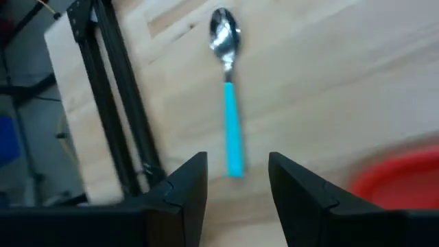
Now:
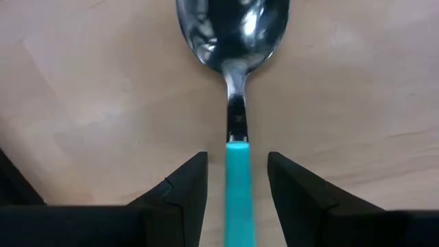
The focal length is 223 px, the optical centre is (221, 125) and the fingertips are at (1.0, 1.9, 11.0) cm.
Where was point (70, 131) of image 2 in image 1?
[171, 96]
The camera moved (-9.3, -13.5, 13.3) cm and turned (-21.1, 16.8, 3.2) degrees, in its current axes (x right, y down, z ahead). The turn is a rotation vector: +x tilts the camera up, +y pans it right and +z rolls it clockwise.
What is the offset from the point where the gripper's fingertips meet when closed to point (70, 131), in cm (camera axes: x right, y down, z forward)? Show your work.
Same point in image 1: (171, 96)
Lens distortion: small
Without the rotation = (171, 96) rotated by (21.1, -16.8, -3.2) degrees = (77, -1)
Parallax in y = -1 − 131 = -132 px
Pixels from centre = -1 − 125 = -126 px
Depth = (focal length × move down − pixels from centre × move ahead) ÷ parallax = (223 × (-13.5) − (-126) × 13.3) ÷ (-132) = (-3010.5 − (-1675.8)) ÷ (-132) = -1334.7 ÷ (-132) = 10.1 cm
Right of the camera = (x − centre x) × depth ÷ focal length = (70 − 221) × 10.1 ÷ 223 = -6.8 cm
Down from the camera = (y − centre y) × depth ÷ focal length = (131 − 125) × 10.1 ÷ 223 = 0.3 cm
From the fingertips = (right, down, depth) − fingertips = (-6.8, 0.3, 10.1) − (1.0, 1.9, 11.0) = (-7.8, -1.6, -0.9) cm
Would closing now pinch that exact spot? no
